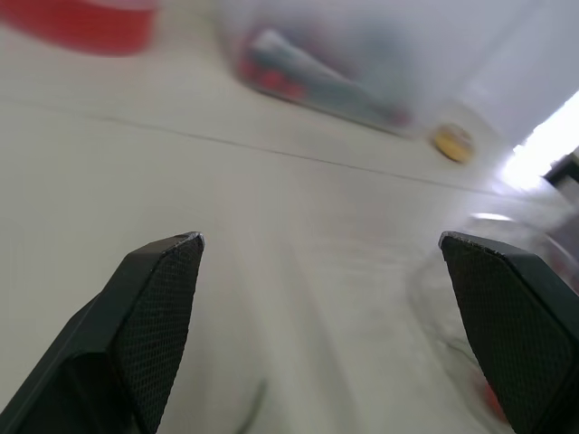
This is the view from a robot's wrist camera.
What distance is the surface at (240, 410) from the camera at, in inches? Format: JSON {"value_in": 6.1}
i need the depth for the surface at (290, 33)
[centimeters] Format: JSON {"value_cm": 38.2}
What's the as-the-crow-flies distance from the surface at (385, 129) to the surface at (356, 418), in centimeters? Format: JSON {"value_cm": 40.9}
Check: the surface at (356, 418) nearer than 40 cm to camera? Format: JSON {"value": true}
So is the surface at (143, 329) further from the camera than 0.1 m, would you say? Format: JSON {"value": false}
